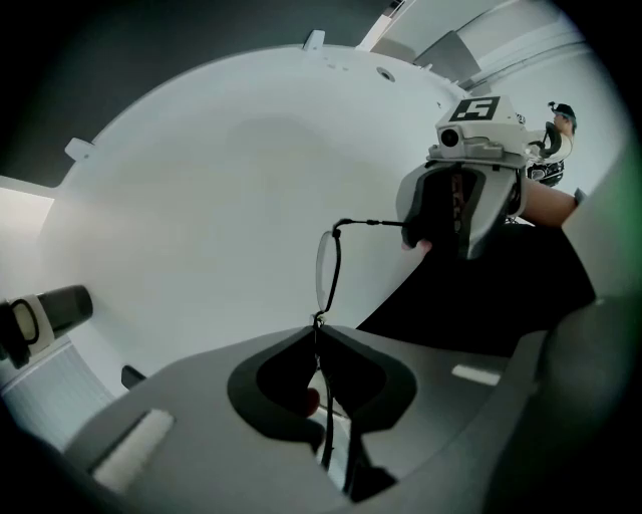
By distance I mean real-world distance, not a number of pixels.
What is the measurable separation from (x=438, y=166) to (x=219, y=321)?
325 mm

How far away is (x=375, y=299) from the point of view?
269mm

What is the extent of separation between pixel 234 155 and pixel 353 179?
0.193 meters

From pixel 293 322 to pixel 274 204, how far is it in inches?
7.13

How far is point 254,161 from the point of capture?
0.623 feet

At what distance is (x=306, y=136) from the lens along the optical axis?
21.0 centimetres

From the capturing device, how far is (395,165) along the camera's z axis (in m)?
0.264

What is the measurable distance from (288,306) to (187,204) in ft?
0.686

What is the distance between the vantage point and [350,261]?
247 mm

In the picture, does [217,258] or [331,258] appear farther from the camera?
[331,258]

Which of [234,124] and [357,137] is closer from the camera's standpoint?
[234,124]

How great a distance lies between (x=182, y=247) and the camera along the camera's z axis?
16.7cm

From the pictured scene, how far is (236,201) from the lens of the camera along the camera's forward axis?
0.616 ft

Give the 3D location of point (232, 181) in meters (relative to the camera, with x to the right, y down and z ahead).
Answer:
(-0.122, -0.104, 0.183)

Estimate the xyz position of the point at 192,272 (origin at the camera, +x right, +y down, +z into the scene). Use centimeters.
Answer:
(-17.7, 2.4, 17.4)

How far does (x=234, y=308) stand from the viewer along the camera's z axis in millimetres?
196
